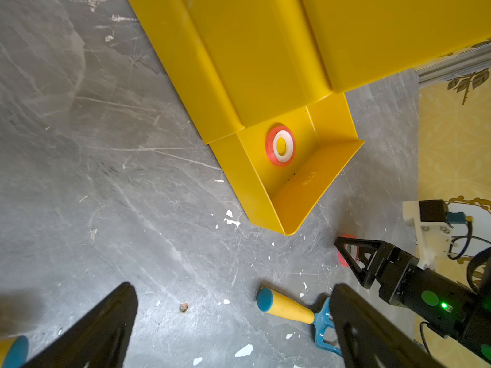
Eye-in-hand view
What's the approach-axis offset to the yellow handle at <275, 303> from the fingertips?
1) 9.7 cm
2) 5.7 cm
1
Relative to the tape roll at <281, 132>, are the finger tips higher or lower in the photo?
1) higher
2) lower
2
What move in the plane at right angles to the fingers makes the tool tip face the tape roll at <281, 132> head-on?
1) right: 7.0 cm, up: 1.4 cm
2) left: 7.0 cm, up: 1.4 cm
1
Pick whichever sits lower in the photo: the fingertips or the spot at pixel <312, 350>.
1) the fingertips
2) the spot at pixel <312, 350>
2
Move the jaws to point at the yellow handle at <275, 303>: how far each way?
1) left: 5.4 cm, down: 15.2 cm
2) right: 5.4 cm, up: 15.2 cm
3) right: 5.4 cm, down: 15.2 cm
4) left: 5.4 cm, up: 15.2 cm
3
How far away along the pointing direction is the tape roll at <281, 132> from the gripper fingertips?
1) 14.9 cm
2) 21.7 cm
2
